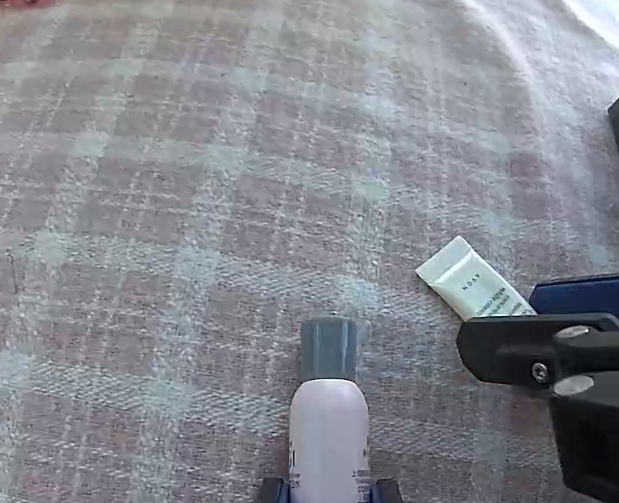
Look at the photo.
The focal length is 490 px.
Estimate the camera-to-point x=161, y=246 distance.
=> That's 13.3 centimetres.
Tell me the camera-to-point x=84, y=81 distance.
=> Somewhere near 15.6 centimetres.
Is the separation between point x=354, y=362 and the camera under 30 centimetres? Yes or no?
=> Yes.
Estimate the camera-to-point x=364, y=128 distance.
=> Point x=364, y=128 sits about 16.5 centimetres away.
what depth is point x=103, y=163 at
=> Estimated at 14.2 centimetres.
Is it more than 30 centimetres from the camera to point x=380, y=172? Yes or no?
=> No.
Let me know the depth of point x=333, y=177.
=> 15.3 centimetres, roughly.
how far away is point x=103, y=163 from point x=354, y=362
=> About 9.7 centimetres.
